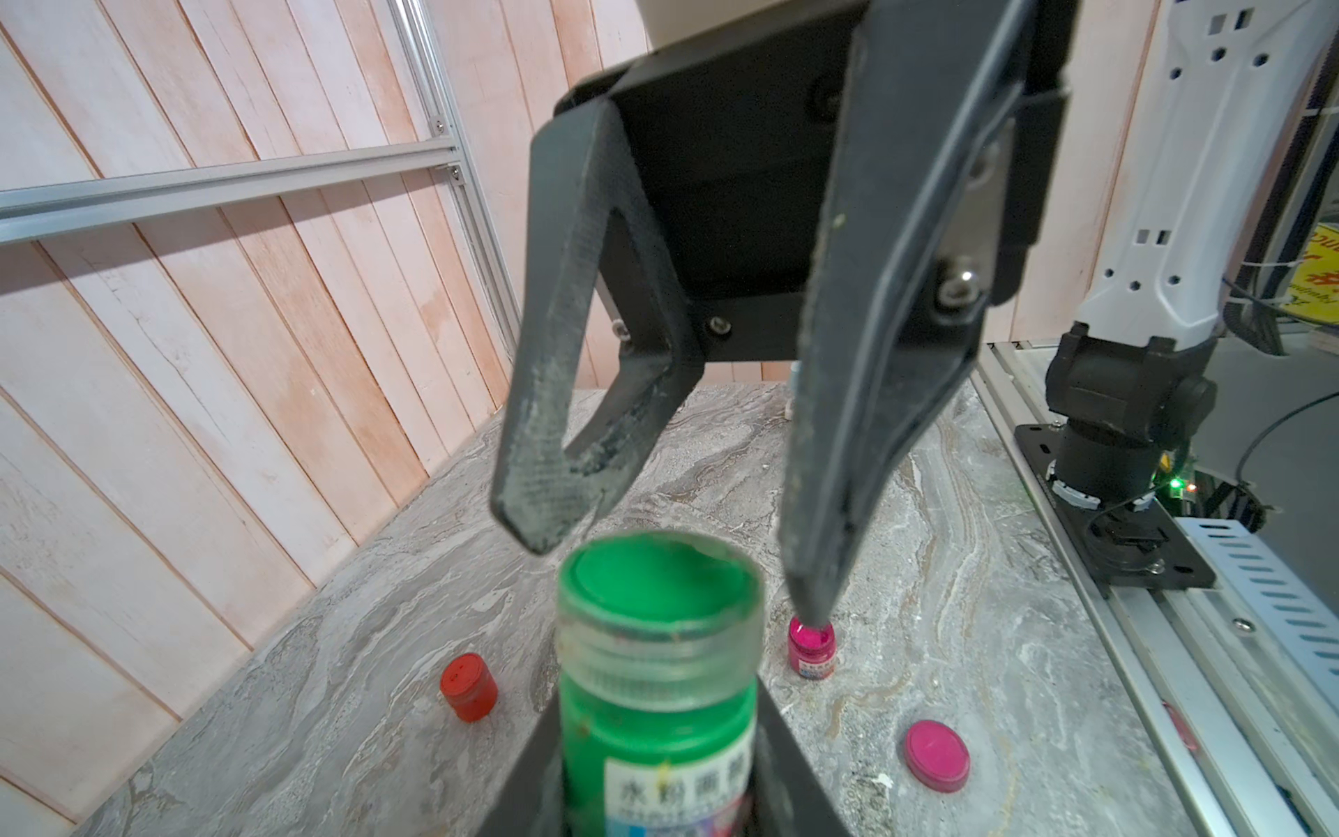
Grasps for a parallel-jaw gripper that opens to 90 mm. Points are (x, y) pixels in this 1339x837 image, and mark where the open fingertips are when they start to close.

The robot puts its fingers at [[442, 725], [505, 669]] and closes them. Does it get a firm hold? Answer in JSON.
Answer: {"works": true}

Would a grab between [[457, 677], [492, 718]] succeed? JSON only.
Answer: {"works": true}

